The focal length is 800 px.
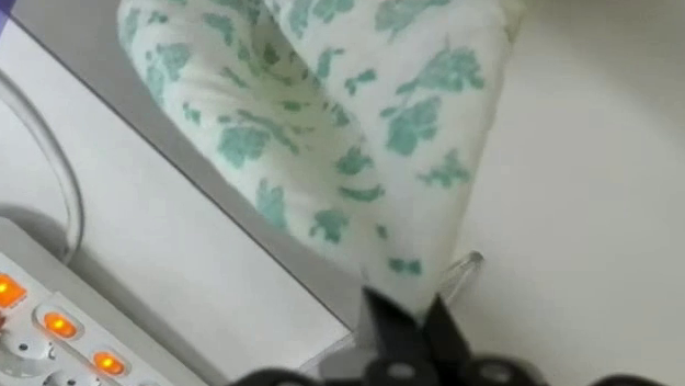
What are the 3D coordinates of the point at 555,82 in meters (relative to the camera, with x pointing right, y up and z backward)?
(0.122, 0.063, -0.489)

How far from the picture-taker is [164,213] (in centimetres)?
49.1

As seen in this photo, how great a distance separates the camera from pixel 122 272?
0.506m

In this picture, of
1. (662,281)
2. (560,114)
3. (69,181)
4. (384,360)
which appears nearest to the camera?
(384,360)

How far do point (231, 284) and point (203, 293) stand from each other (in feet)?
0.065

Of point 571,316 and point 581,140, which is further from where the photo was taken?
point 571,316

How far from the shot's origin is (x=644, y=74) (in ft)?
1.623

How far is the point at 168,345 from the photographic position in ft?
1.775

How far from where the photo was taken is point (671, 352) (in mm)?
616

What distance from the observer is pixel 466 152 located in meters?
0.154

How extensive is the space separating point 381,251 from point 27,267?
0.349 m

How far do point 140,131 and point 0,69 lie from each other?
0.083 meters

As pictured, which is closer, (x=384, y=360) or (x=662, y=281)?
(x=384, y=360)

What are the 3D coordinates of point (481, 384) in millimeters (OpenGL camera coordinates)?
(22, -30, -127)

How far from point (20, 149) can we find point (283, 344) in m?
0.222

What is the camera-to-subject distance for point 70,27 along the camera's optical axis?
428 millimetres

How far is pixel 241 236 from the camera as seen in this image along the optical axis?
50.9 centimetres

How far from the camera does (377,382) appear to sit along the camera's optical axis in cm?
12.5

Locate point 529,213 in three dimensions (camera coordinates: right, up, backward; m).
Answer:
(0.119, -0.014, -0.532)

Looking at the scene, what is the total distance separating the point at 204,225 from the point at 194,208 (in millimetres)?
13

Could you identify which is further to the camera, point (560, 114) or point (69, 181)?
point (560, 114)

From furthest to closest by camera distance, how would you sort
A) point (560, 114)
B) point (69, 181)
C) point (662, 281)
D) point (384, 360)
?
point (662, 281) → point (560, 114) → point (69, 181) → point (384, 360)

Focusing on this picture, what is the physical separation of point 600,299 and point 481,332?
0.275 ft
